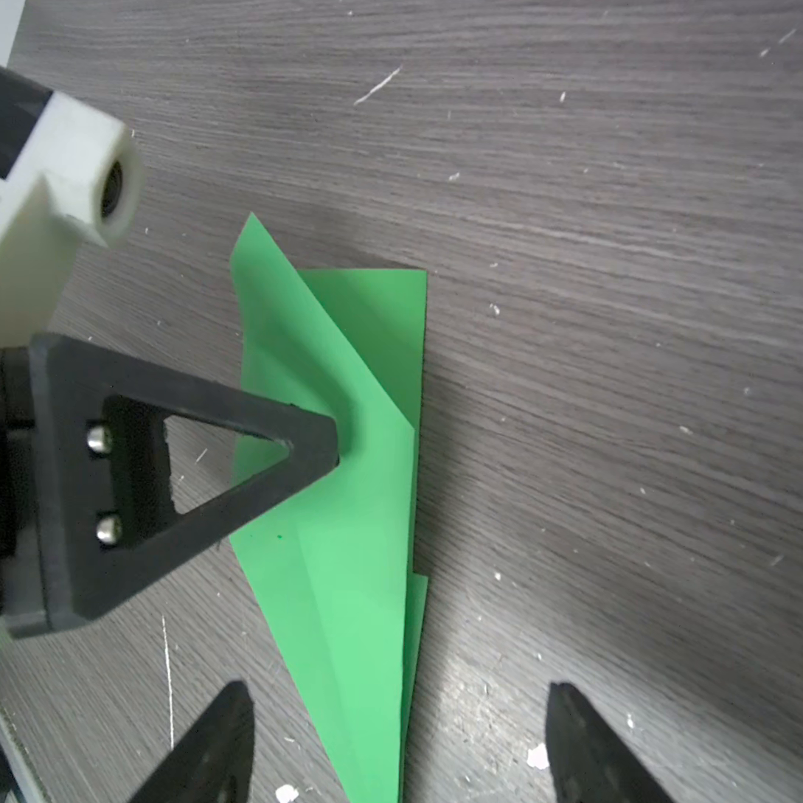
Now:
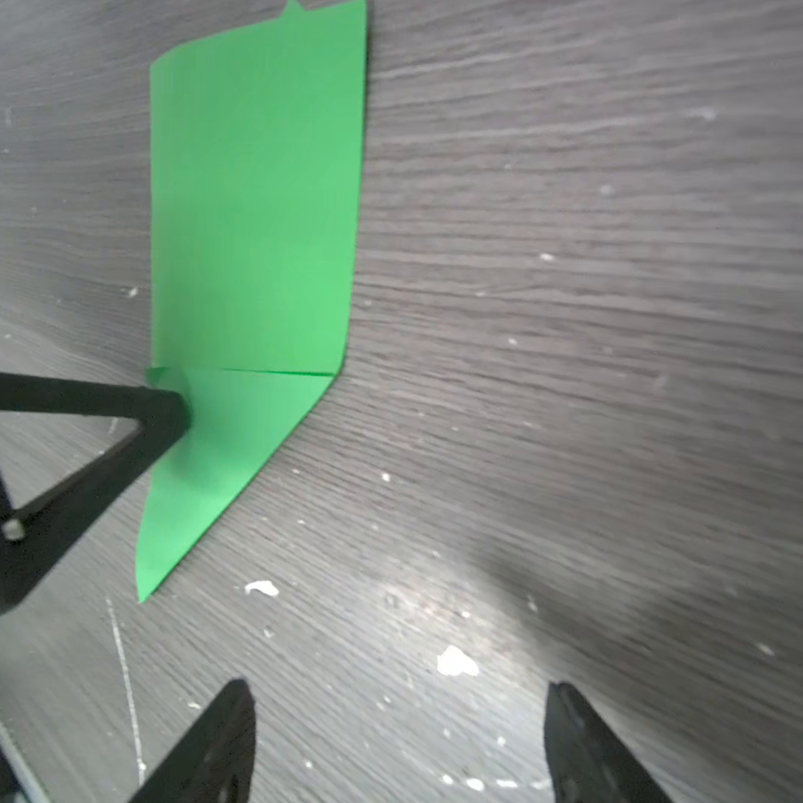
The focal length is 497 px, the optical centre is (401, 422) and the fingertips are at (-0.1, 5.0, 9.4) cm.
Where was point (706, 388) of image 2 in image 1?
out of view
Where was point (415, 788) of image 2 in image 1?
out of view
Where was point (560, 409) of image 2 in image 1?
[680, 560]
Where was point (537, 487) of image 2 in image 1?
[649, 621]
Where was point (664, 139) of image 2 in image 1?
out of view
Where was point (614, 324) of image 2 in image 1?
[741, 502]
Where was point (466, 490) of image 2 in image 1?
[578, 607]
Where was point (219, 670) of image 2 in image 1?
[282, 713]
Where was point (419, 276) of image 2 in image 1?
[560, 411]
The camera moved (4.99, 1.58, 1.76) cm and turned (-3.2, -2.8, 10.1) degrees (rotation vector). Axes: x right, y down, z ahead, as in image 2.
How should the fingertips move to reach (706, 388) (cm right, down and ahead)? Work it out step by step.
Match in image 1: out of view, so can't triangulate
Depth ≈ 9.8 cm
Right of the camera = (x - centre x) · depth / focal length = (706 - 401) · 9.8 / 497 = 6.0 cm
Down from the camera = (y - centre y) · depth / focal length = (388 - 422) · 9.8 / 497 = -0.7 cm
Offset = (right, down, depth) - fingertips = (6.0, -0.7, 9.8) - (-0.1, 5.0, 9.4) = (6.1, -5.7, 0.4) cm
Would the fingertips close on that exact spot? no
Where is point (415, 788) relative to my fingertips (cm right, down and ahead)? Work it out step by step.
Match in image 1: out of view, so can't triangulate
Depth ≈ 13.6 cm
Right of the camera ≈ 0.4 cm
Down from the camera ≈ 9.4 cm
Offset = (right, down, depth) - fingertips = (0.4, 9.4, 13.6) - (-0.1, 5.0, 9.4) = (0.5, 4.4, 4.2) cm
Would the fingertips close on that exact spot? no
